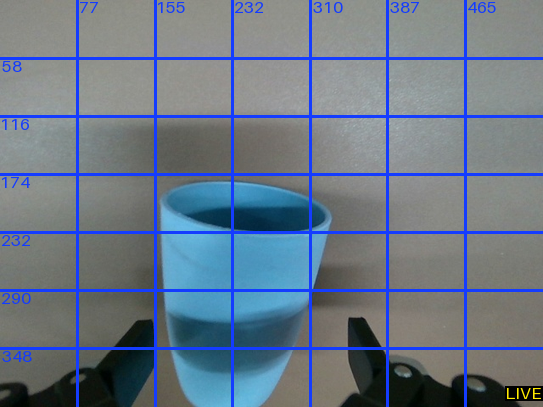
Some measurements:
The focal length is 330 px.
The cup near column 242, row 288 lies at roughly 0.133 meters from the camera.
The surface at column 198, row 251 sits 0.131 meters from the camera.
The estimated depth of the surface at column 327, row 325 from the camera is 0.205 meters.
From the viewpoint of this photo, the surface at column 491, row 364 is 0.206 meters away.
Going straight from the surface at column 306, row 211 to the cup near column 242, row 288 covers 0.066 meters.
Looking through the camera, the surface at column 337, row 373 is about 0.212 meters away.
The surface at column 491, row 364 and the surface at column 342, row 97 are 0.191 meters apart.
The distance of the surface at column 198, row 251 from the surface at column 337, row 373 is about 0.142 meters.
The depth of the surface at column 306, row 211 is 0.182 meters.
